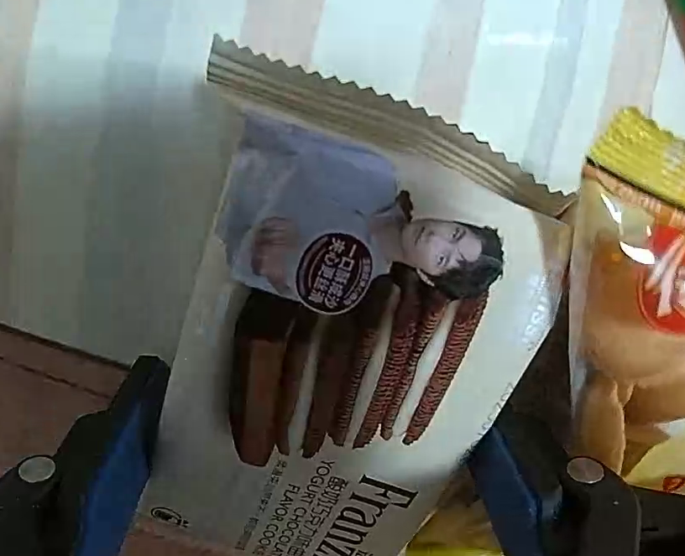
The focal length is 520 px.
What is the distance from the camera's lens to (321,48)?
0.281 feet

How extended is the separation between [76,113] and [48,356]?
5.8 cm

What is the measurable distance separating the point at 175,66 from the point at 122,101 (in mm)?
12

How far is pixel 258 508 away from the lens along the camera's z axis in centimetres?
9.0

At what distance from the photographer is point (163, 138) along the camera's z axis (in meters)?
0.089

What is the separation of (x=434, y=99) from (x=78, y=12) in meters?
0.069

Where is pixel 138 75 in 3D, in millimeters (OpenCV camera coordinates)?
(-37, -37, 84)

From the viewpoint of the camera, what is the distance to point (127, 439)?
76mm

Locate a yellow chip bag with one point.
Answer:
(673, 333)

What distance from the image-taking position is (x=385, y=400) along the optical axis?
0.080 meters

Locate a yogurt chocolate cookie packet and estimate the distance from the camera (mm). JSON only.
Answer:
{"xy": [355, 298], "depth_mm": 74}

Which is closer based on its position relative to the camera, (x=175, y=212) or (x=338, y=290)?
(x=338, y=290)

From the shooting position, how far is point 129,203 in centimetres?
9.3

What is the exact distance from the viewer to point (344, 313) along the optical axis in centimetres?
7.4

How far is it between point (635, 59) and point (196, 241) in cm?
9.6

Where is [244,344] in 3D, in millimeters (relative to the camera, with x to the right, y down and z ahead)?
(-14, 10, 76)

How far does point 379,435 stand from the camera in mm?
83
